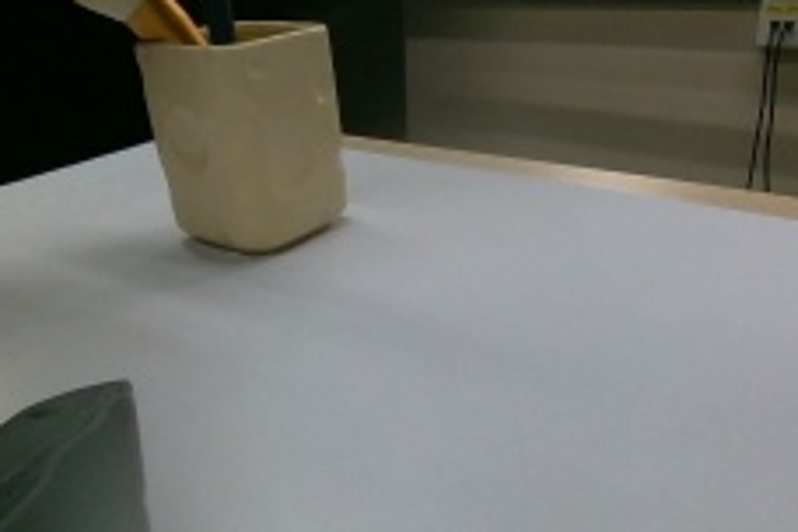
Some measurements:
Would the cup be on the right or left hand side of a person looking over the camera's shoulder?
Left.

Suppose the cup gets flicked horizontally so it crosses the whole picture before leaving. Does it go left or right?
Right.

